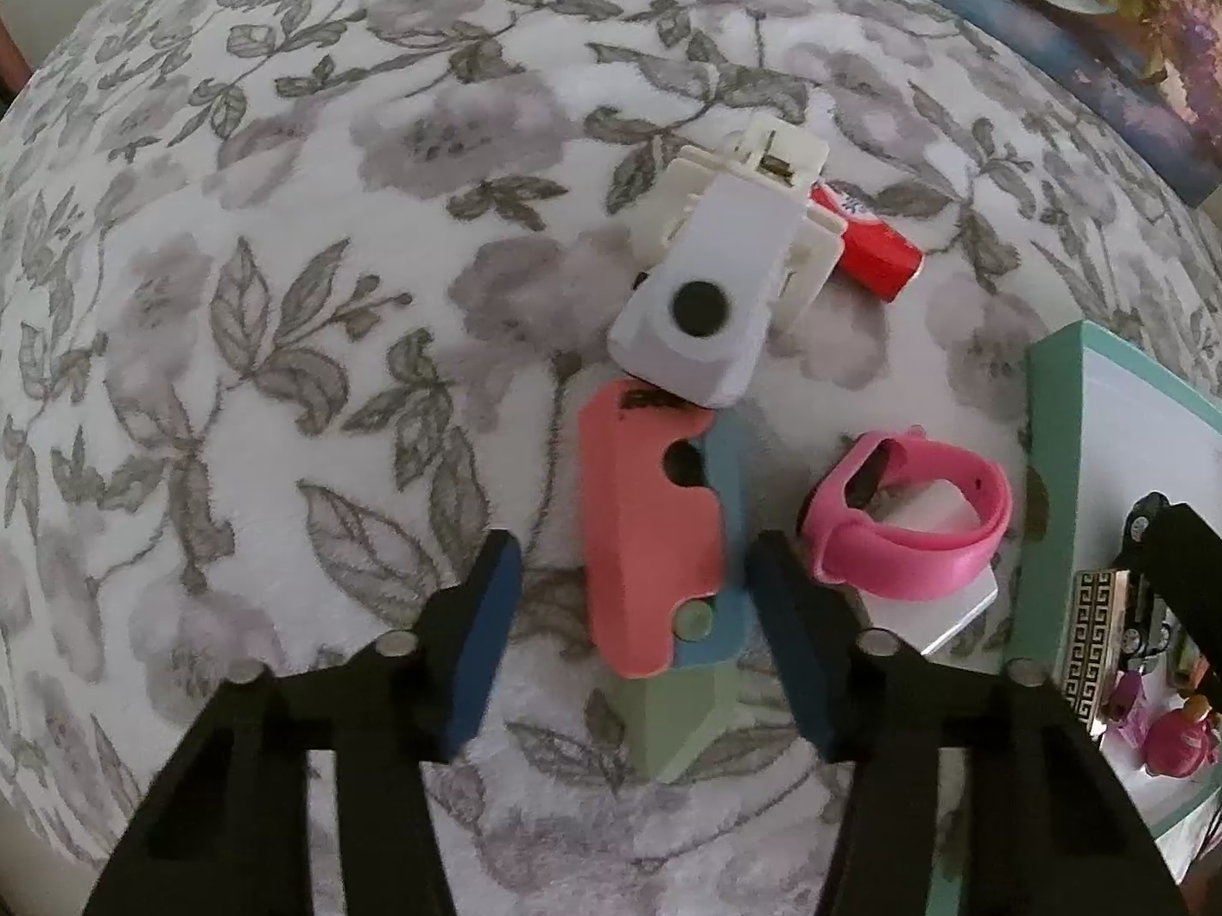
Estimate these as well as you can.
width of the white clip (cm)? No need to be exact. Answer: 6
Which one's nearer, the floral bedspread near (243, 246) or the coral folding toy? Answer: coral folding toy
